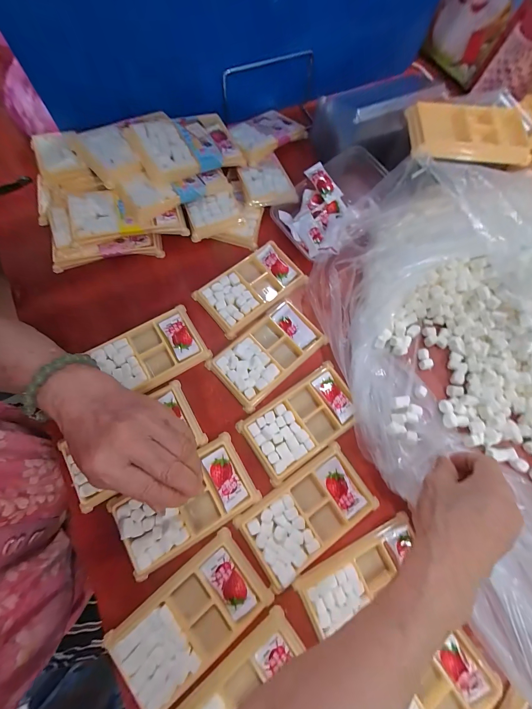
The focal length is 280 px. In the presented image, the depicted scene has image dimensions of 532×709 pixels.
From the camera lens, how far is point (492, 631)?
258mm

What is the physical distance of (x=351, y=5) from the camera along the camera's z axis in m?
0.362

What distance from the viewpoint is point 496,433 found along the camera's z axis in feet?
1.087

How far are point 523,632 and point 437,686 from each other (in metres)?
0.094

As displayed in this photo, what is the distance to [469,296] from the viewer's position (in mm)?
362

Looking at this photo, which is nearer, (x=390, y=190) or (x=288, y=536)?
(x=288, y=536)

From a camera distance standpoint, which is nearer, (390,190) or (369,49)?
(390,190)

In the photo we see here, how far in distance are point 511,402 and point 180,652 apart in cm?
43.9

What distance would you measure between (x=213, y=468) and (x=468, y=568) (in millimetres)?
225

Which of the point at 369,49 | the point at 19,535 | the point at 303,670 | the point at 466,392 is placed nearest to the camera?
the point at 303,670

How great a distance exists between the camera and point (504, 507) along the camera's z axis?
223mm

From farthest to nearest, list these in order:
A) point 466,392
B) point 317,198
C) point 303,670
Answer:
point 317,198, point 466,392, point 303,670

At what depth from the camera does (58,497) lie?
304mm

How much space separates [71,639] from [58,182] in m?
0.588

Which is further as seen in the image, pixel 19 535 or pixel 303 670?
pixel 19 535

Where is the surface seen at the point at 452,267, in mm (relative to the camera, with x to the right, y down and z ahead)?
(232, -107, 349)

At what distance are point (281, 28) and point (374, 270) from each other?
1.076ft

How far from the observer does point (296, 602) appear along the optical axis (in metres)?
0.277

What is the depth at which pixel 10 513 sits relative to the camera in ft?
0.812

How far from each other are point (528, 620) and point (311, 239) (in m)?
0.446

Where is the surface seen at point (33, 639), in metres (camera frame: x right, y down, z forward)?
(-0.199, 0.244, 0.240)

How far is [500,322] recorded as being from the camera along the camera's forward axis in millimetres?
342

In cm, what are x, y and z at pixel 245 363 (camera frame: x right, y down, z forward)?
(-2.5, 1.1, 33.6)
